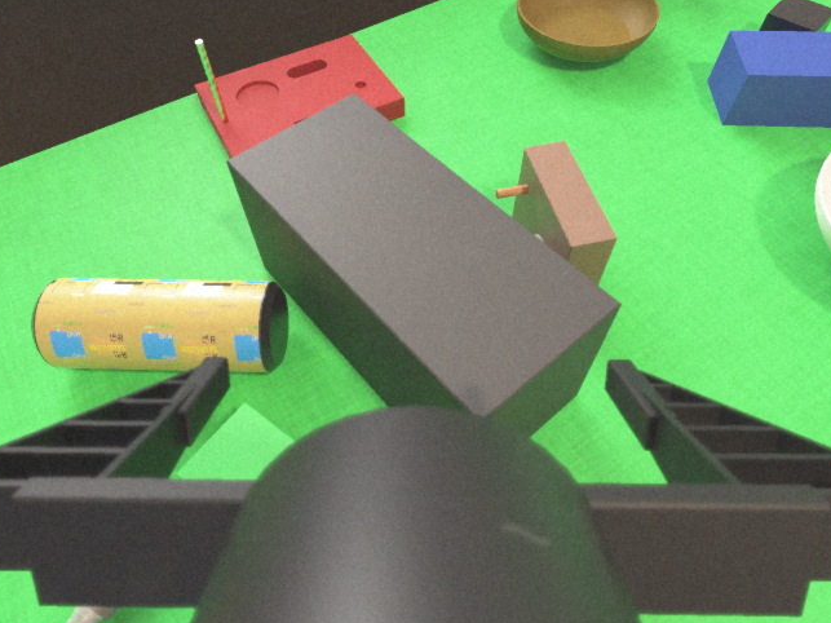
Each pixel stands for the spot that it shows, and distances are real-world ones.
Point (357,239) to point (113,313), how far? around 14.6 centimeters
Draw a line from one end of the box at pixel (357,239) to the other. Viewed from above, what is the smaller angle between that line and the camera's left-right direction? around 50°
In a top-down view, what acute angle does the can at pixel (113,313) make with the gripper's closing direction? around 1°
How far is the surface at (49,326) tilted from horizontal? around 35°
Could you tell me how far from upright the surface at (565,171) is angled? around 90°
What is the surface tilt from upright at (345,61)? around 90°
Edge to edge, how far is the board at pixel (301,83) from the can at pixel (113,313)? around 12.2 centimeters
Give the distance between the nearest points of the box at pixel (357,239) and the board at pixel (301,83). around 7.4 centimeters
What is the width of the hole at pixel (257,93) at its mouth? around 3.5 centimeters
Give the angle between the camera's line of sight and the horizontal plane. around 57°
